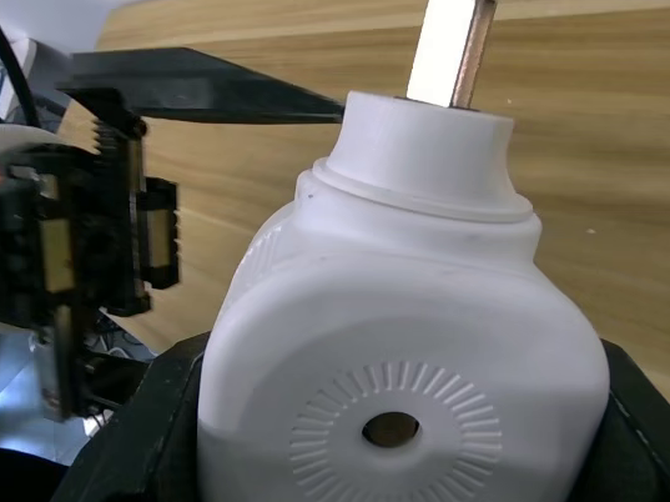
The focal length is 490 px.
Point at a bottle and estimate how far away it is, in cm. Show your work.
Position in the image: (403, 385)
Edges: (218, 315), (608, 382)
Size in pixels = sqrt((608 - 218)^2 + (382 - 315)^2) = 396 px
Physical size ≈ 5.5 cm
Distance from the camera = focal length * physical size / size in pixels = 490 * 5.5 / 396 = 6.8 cm
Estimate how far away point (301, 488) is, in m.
0.07
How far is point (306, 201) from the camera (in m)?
0.07
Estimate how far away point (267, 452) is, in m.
0.07
